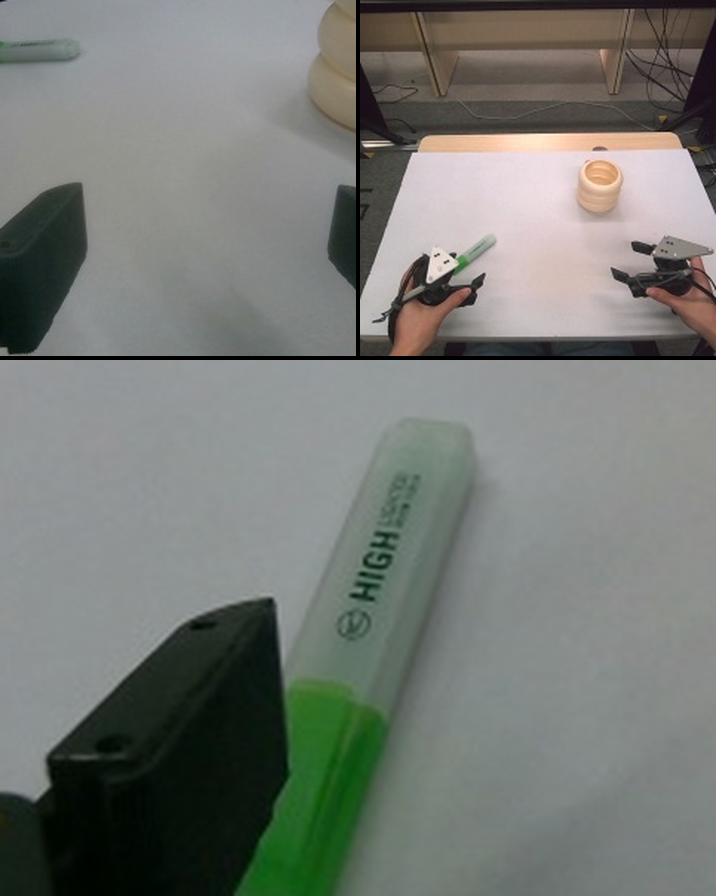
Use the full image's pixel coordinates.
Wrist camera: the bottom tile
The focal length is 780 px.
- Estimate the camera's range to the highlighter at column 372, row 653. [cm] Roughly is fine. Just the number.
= 17
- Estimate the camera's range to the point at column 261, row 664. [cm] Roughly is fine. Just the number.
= 9
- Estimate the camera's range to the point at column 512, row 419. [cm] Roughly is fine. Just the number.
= 22
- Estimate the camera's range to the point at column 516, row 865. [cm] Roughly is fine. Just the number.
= 15
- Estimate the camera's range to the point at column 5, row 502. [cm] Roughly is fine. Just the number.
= 24
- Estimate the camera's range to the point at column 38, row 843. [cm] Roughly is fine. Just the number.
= 7
